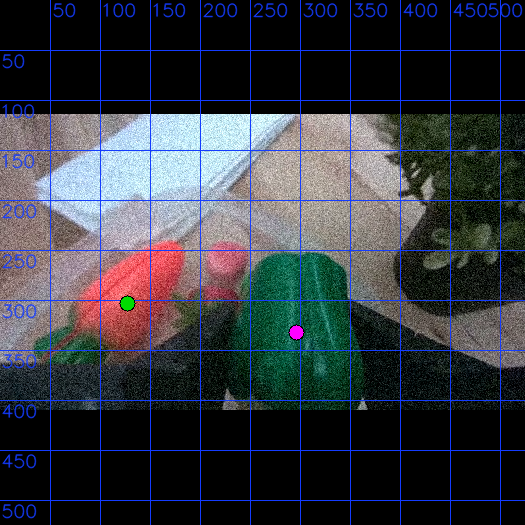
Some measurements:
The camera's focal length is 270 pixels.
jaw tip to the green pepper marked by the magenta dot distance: 3.4 cm
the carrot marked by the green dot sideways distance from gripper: 8.1 cm to the left
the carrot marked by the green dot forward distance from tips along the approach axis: 2.7 cm
